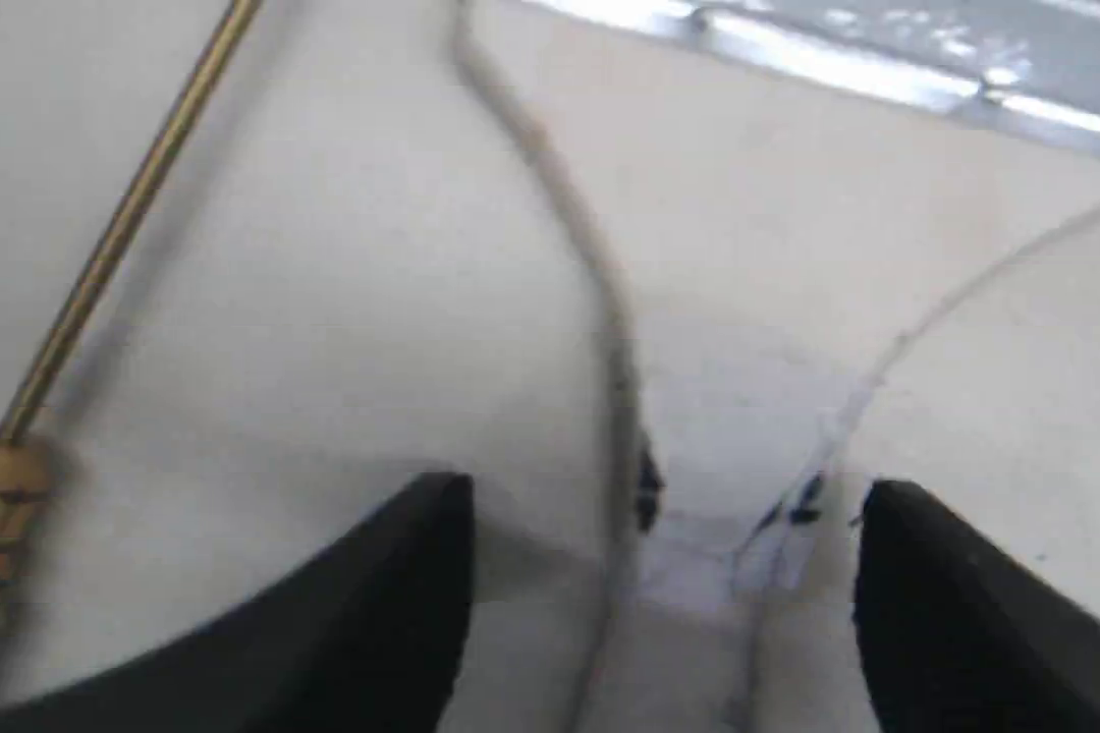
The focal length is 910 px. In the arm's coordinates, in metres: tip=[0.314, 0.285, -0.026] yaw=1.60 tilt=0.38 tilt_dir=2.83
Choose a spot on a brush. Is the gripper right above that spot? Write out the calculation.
Brush: pixel (733, 427)
Going straight down, the gripper lands at: (664, 536)
Offset right in the image ≈ 0.009 m
Offset up in the image ≈ 0.016 m
Image right, in the arm's axes = (cos(yaw), sin(yaw)) = (cos(1.60), sin(1.60)) = (-0.029, 1.000)
Image up, in the arm's axes = (-sin(yaw), cos(yaw)) = (-1.000, -0.029)
Move = offset right * image right + offset up * image up = 0.009 * (-0.029, 1.000) + 0.016 * (-1.000, -0.029) = (-0.016, 0.009) m
New position = tip + move = (0.314, 0.285) + (-0.016, 0.009) = (0.298, 0.294) m
Distance to move = sqrt((-0.016)^2 + 0.009^2) = 0.018 m
Lined up (within 0.02 m)? 0.018 < 0.02, so yes
